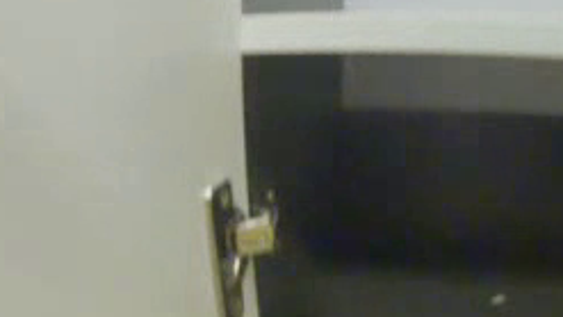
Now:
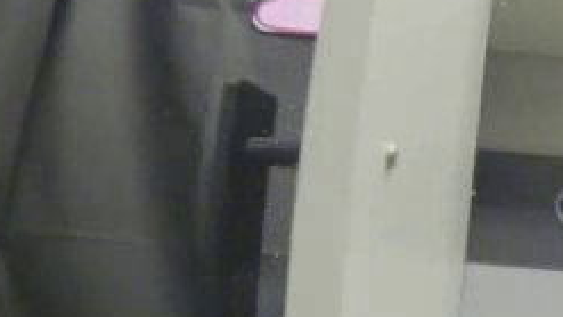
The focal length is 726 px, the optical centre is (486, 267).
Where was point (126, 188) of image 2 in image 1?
out of view
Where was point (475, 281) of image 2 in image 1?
out of view
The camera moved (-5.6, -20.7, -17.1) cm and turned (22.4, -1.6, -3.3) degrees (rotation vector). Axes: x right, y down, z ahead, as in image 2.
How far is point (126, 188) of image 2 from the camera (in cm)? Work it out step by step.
Same point in image 1: out of view, so can't triangulate
Estimated depth ≈ 99.6 cm
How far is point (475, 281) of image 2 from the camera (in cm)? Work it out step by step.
Same point in image 1: out of view, so can't triangulate
Estimated depth ≈ 73.8 cm
